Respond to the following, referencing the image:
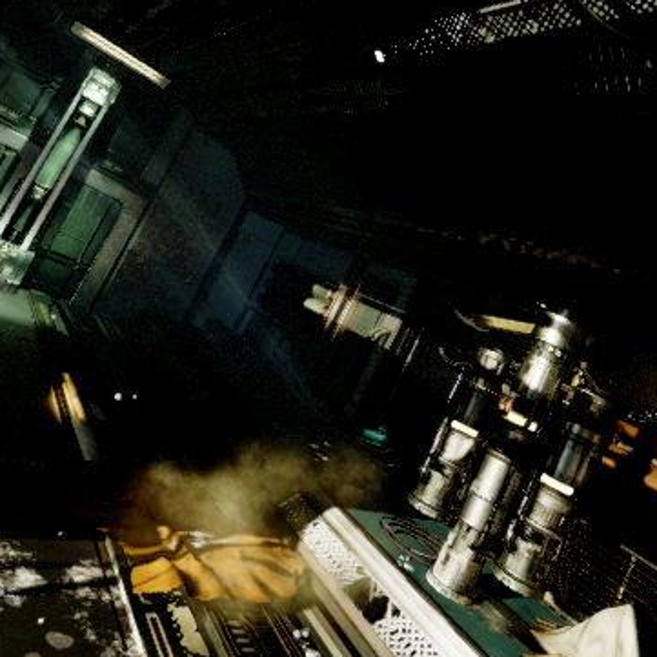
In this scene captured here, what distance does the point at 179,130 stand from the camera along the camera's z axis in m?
11.6

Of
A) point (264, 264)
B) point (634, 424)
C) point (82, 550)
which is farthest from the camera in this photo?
point (264, 264)

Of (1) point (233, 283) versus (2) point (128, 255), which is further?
(1) point (233, 283)

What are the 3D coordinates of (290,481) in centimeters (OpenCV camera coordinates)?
(-33, 149, 625)

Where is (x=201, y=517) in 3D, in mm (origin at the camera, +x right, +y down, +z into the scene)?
(-990, 1499, 5228)

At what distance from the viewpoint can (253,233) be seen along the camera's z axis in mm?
12930

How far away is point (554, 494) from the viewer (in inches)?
169

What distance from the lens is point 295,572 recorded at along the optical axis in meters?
4.92

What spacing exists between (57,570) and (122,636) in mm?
630

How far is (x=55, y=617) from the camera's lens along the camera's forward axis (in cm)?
356

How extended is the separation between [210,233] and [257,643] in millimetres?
9564

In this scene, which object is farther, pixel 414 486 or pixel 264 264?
pixel 264 264

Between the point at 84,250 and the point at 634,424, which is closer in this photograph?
the point at 634,424

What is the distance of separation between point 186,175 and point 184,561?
908cm

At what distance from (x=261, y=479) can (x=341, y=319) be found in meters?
4.15

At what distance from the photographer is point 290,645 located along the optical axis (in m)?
4.13

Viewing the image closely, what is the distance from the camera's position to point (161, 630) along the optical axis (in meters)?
3.73

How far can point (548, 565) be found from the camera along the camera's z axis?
4285mm

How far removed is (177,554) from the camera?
445cm

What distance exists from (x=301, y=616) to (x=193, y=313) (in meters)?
8.98

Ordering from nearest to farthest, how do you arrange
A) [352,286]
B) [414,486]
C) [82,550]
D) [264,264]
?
[82,550]
[414,486]
[352,286]
[264,264]

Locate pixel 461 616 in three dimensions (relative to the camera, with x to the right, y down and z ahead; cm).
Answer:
(102, 211, 455)

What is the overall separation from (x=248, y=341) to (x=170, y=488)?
24.4ft
